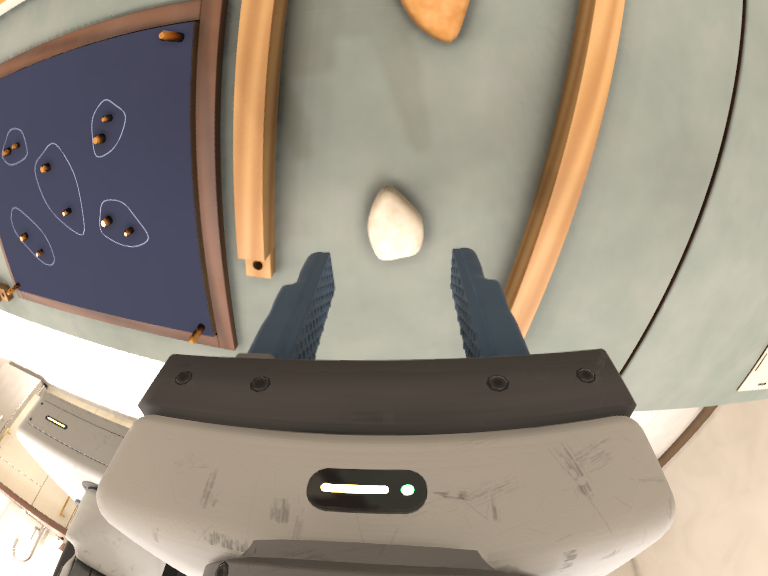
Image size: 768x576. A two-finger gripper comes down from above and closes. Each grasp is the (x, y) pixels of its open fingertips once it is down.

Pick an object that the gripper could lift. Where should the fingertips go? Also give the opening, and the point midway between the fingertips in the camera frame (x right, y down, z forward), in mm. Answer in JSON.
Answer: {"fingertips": [[351, 225], [440, 215]], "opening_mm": 53, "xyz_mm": [7, -40, 208]}

